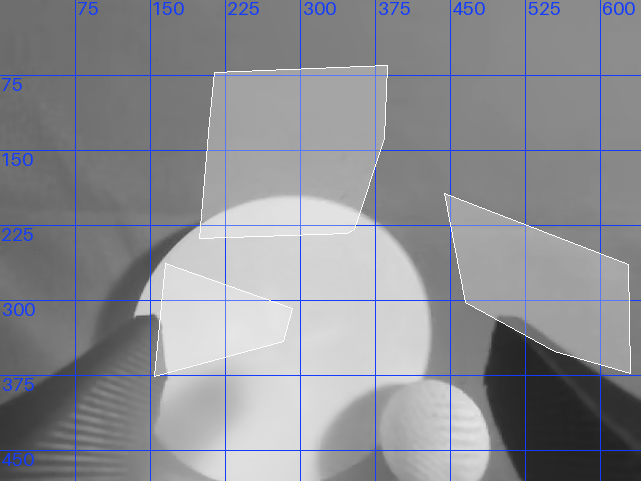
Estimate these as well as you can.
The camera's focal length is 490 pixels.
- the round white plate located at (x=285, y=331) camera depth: 19.8cm
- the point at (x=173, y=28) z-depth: 19.5cm
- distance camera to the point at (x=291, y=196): 19.0cm
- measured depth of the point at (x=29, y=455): 6.3cm
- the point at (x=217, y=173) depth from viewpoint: 19.9cm
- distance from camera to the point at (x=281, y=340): 19.8cm
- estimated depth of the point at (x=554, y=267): 20.1cm
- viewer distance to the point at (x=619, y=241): 20.0cm
